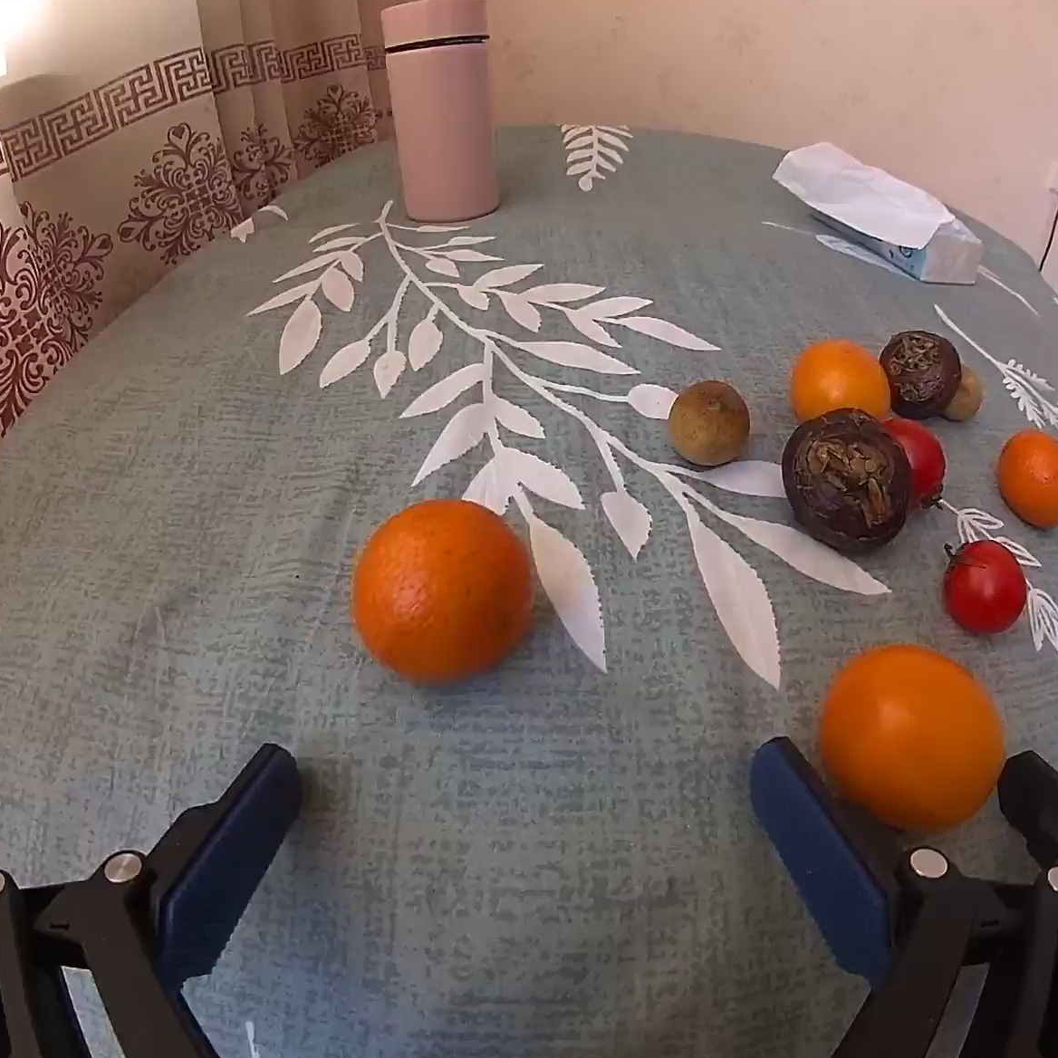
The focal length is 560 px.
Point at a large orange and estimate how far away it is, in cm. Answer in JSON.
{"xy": [441, 577], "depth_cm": 10.5}
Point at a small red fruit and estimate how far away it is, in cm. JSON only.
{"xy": [985, 590], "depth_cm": 11.7}
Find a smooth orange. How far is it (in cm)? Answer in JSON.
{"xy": [839, 373], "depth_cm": 15.3}
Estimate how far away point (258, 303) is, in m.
0.23
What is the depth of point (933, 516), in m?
0.15
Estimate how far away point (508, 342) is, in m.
0.20
